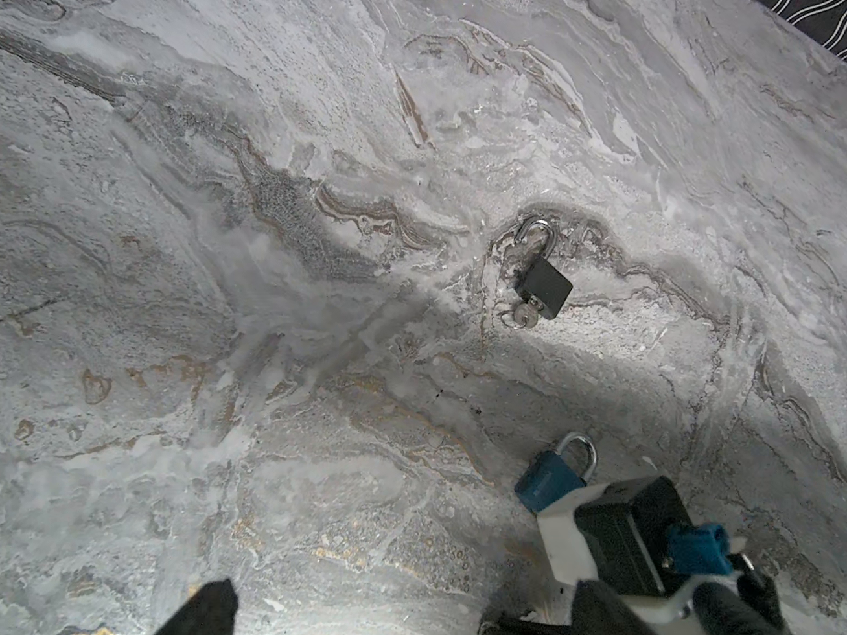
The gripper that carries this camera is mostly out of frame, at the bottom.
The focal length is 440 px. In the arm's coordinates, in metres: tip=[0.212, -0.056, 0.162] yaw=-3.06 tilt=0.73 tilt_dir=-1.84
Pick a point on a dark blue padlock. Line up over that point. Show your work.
Dark blue padlock: at (548, 479)
Where the gripper would land: (318, 524)
Error right in the image ~ 0.138 m
Error up in the image ~ 0.021 m
Image right, in the arm's axes = (cos(yaw), sin(yaw)) = (cos(-3.06), sin(-3.06)) = (-0.997, -0.082)
Image up, in the arm's axes = (-sin(yaw), cos(yaw)) = (0.082, -0.997)
Move = error right * image right + error up * image up = 0.138 * (-0.997, -0.082) + 0.021 * (0.082, -0.997) = (-0.136, -0.032) m
Target = tip + move = (0.212, -0.056) + (-0.136, -0.032) = (0.076, -0.088) m
Distance to move = sqrt((-0.136)**2 + (-0.032)**2) = 0.140 m
Lined up before the move (within 0.02 m)? 0.140 >= 0.02, so no
